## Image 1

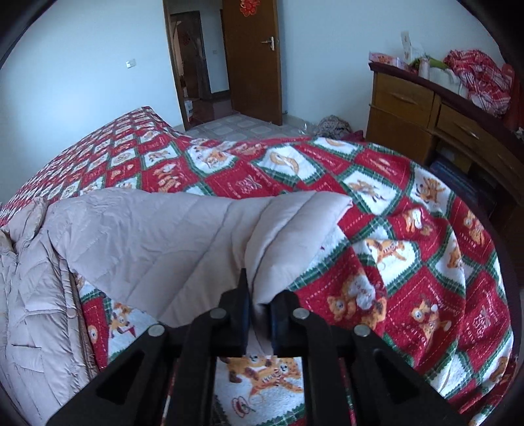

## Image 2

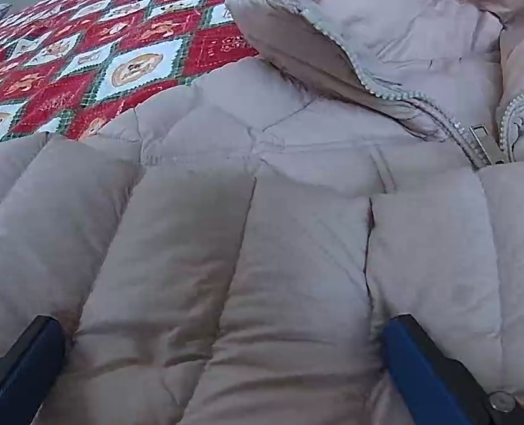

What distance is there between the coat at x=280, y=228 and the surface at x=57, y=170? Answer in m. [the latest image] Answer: It comes to 0.09m.
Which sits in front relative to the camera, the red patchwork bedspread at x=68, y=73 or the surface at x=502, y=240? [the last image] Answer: Looks like the surface at x=502, y=240.
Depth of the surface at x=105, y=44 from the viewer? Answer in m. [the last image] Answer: The camera is 0.43m from the surface at x=105, y=44.
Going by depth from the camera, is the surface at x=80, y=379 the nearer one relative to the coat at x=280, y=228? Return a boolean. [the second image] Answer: true
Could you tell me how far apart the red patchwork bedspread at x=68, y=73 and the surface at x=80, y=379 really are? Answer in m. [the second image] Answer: About 0.39m.
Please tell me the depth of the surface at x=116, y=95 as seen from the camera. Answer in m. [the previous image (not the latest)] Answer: Roughly 1.42m from the viewpoint.
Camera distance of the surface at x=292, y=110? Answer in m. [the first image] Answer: Roughly 1.87m.
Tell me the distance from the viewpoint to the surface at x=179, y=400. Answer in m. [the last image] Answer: The surface at x=179, y=400 sits about 0.09m away.
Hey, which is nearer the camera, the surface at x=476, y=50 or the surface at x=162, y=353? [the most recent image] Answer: The surface at x=162, y=353 is the nearer one.
